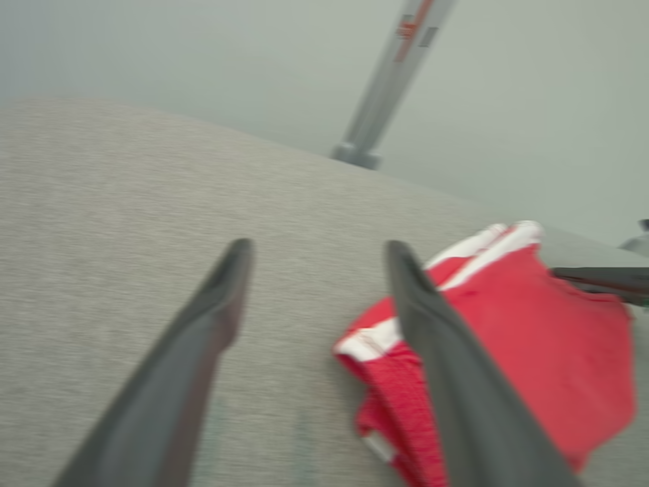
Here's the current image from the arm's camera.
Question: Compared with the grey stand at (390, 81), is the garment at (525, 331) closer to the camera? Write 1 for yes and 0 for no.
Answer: 1

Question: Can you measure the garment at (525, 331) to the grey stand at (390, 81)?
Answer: ~53.2 centimeters

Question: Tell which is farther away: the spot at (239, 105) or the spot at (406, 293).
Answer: the spot at (239, 105)

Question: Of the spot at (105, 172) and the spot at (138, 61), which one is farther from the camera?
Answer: the spot at (138, 61)

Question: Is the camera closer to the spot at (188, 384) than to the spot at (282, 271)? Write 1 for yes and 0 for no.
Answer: 1

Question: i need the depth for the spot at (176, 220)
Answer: ~24.9 centimeters

